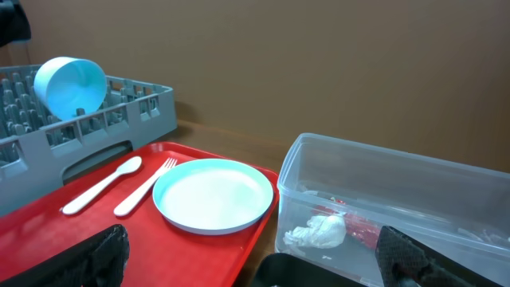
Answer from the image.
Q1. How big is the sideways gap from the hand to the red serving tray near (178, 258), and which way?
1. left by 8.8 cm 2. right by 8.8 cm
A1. 1

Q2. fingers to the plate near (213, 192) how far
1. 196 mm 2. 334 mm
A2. 2

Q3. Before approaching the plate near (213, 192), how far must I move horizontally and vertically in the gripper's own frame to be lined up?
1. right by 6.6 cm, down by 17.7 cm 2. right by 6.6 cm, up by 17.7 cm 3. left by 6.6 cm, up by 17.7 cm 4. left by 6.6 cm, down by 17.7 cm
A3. 4

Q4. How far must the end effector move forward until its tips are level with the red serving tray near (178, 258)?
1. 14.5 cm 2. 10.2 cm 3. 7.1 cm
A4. 1

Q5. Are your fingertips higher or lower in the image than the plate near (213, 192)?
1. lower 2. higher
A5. 1

